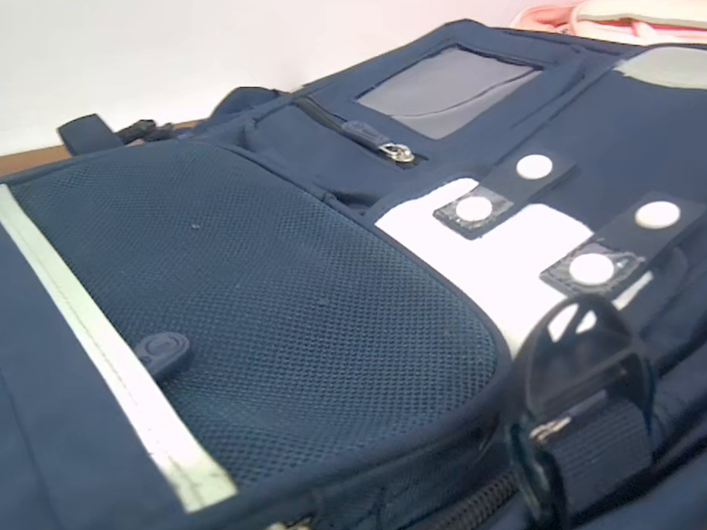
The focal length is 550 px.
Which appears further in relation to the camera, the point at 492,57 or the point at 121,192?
the point at 492,57

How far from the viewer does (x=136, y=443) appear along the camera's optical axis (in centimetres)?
11.6

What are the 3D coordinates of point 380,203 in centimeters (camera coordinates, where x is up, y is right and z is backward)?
(1.9, 1.1, -20.2)

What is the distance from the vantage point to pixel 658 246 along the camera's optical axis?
14.2cm

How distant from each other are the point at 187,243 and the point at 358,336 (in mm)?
81

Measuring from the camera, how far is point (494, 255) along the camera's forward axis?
0.520ft

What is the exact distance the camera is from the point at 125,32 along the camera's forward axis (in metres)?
0.476

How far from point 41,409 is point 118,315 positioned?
35 millimetres

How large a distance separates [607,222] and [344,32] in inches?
16.82

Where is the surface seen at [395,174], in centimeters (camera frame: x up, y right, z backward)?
(3.1, 1.8, -22.0)

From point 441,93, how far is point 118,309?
18.9 cm

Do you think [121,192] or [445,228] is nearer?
[445,228]

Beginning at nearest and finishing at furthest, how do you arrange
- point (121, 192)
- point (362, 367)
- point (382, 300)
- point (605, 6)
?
point (362, 367) < point (382, 300) < point (121, 192) < point (605, 6)

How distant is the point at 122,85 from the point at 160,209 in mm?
313

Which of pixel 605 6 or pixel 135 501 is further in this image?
pixel 605 6

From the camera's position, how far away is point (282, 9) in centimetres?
51.1

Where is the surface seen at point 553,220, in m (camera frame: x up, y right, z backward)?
(0.012, 0.062, -0.166)

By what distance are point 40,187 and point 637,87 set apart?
9.56 inches

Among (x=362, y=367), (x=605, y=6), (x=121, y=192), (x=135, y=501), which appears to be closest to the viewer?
(x=135, y=501)

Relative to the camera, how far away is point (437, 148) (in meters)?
0.232

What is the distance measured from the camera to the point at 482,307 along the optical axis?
139 millimetres

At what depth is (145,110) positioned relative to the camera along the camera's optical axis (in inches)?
19.68

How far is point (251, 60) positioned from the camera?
0.517 metres
